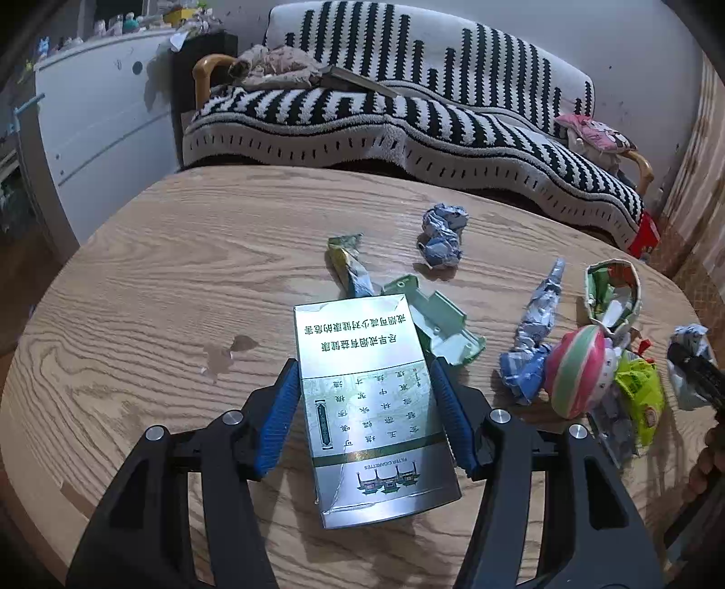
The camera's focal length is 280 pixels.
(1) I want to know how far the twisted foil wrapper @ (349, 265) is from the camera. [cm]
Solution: 21.5 centimeters
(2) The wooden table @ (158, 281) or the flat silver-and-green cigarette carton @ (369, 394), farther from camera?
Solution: the wooden table
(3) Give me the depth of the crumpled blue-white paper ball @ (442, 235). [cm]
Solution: 23.9 centimeters
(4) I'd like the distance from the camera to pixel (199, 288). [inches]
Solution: 8.0 inches
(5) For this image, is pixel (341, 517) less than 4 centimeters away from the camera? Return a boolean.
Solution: false
